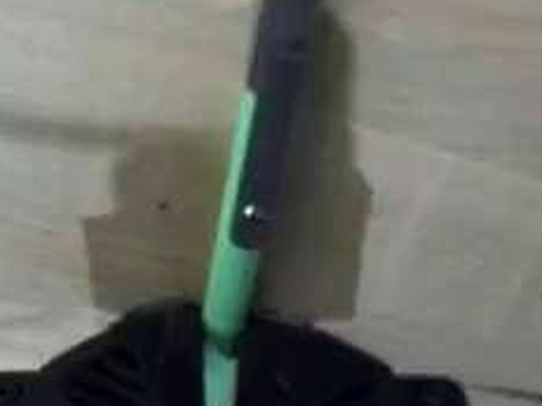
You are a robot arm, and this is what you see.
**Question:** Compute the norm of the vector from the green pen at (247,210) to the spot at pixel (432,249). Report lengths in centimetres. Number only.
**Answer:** 4.5

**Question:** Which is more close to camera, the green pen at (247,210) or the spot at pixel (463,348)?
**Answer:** green pen at (247,210)

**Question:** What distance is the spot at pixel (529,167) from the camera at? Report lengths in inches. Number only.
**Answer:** 7.2

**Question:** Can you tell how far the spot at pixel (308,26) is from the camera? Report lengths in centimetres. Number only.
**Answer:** 17.5

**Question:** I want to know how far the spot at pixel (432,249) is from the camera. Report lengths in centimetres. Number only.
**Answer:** 19.4

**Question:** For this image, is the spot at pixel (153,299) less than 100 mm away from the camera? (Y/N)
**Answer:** N

